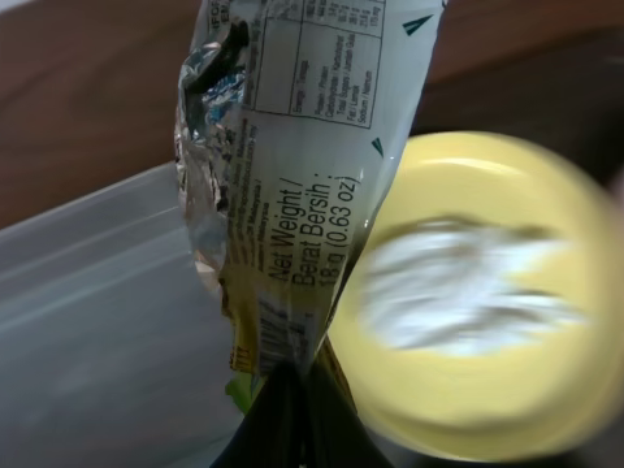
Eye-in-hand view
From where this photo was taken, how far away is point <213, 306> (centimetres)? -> roughly 25.6 centimetres
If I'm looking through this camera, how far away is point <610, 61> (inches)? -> roughly 11.6 inches
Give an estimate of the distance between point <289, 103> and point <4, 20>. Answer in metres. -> roughly 0.359 metres
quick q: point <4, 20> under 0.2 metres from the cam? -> no
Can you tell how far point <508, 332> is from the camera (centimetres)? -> roughly 25.1 centimetres
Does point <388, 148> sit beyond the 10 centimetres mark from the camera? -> no
